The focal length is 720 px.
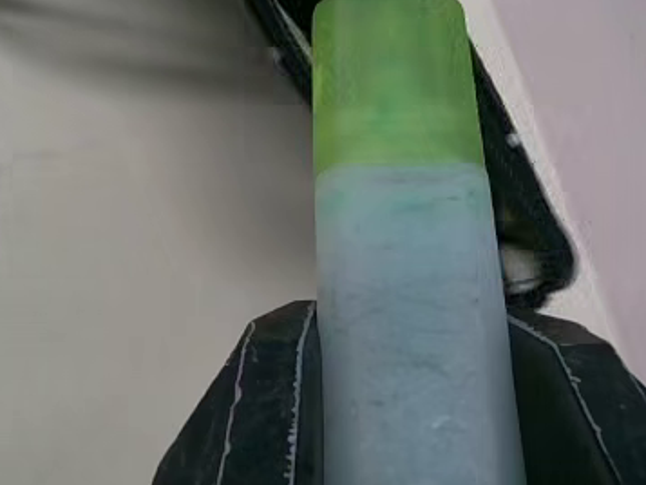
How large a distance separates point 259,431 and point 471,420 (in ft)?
0.087

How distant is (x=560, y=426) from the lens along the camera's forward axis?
0.229 feet

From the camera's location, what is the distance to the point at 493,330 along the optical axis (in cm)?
8.5

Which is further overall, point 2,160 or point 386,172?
point 2,160

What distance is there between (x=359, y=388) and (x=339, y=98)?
0.042m

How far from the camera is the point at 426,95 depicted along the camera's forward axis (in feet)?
0.324

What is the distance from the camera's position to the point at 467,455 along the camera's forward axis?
7.8cm

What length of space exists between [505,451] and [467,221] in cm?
2.9

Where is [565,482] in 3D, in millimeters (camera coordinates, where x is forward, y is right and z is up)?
(68, 24, -24)

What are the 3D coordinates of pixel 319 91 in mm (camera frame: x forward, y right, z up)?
(105, 0, 22)

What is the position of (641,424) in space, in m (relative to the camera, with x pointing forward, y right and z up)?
(0.065, 0.030, -0.017)

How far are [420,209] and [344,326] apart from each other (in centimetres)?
1.8

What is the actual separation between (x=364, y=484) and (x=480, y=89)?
0.203 feet

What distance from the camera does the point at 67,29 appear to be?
19.1 cm

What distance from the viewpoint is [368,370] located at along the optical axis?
0.083m

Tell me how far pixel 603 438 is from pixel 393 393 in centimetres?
2.5

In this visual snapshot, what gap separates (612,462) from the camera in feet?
0.202

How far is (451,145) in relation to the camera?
95 mm

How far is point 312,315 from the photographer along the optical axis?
0.298 ft
